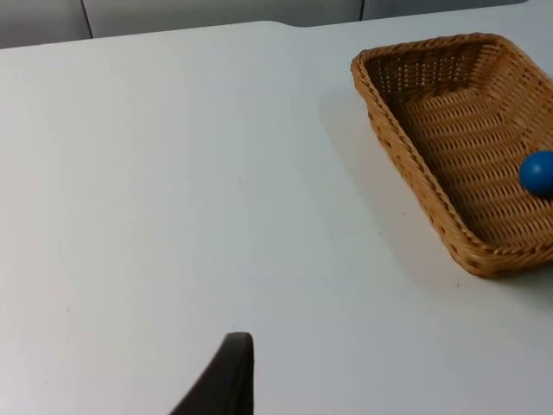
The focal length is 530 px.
**Question:** how far behind the ball at (537, 173), depth-wise, is the spot at (375, 27), in inches? Answer None if you can't see it.
**Answer:** 9.3in.

**Question:** Find the basket. Give the pixel, then the depth in inches. Answer None if you can't see it.
**Answer:** (406, 156), 19.4in

**Question:** I'm checking: the spot at (181, 96) further than 40in from the camera?
**Answer:** No.

**Question:** Distance from camera to the spot at (165, 27): does it exceed 20in?
**Answer:** Yes.

